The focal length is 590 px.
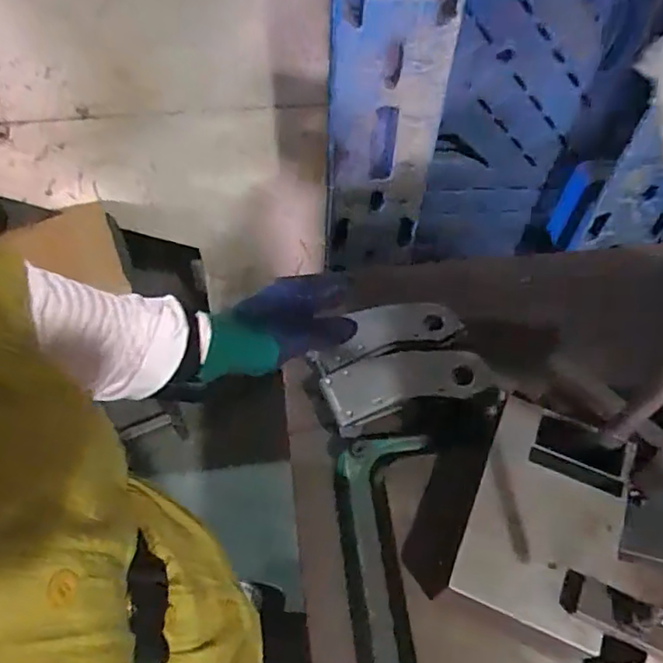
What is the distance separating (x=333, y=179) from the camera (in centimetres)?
89.8

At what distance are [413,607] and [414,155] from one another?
57.2 centimetres

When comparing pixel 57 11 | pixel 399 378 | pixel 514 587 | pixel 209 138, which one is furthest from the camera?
pixel 209 138

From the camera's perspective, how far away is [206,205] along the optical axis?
1.105m

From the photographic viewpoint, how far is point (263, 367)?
1.870 feet

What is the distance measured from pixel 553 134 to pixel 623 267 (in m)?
0.307

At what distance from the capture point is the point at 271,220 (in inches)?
46.51

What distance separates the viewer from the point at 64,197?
41.06 inches

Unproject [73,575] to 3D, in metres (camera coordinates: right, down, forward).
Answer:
(-0.106, 0.100, 0.242)

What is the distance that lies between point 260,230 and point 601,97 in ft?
2.103

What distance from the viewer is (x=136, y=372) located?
0.510 m

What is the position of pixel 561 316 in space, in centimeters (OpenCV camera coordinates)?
(29.2, -1.9, 75.7)

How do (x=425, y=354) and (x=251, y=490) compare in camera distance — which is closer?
(x=425, y=354)

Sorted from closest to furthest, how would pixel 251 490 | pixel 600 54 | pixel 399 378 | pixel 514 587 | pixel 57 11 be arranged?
pixel 514 587
pixel 399 378
pixel 57 11
pixel 600 54
pixel 251 490

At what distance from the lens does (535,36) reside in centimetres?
83.5

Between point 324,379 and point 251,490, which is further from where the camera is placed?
point 251,490

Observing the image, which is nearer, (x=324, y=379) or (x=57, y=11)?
(x=324, y=379)

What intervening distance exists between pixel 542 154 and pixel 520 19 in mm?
243

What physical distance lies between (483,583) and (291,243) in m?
0.890

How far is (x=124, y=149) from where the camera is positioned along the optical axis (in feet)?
3.198

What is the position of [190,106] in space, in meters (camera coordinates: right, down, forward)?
(-0.224, -0.358, 0.943)

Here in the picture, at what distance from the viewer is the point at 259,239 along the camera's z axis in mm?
1218

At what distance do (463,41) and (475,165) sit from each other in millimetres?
223
